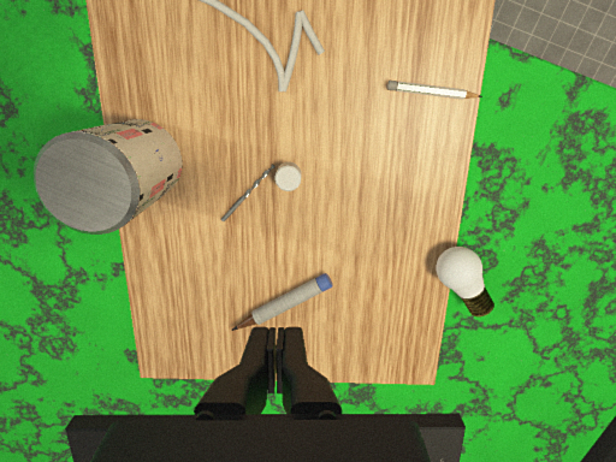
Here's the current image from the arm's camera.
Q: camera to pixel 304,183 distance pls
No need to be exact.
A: 16 inches
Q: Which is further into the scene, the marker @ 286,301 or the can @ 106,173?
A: The marker
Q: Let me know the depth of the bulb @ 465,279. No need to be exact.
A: 15 inches
